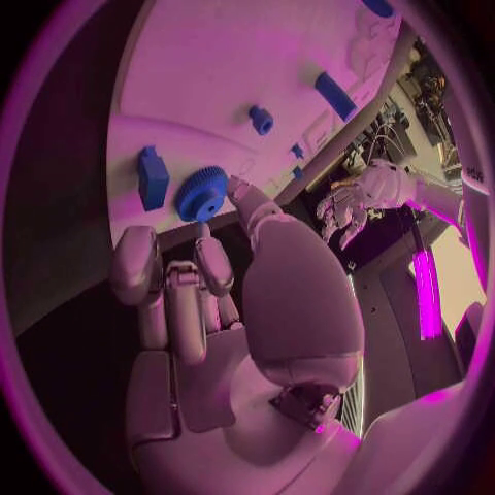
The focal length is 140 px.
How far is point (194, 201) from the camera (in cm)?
12.3
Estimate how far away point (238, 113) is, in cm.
7.6
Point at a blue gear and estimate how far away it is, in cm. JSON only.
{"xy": [201, 192], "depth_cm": 12.0}
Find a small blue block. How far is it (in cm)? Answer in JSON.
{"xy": [153, 175], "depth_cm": 5.7}
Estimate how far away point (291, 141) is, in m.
0.174
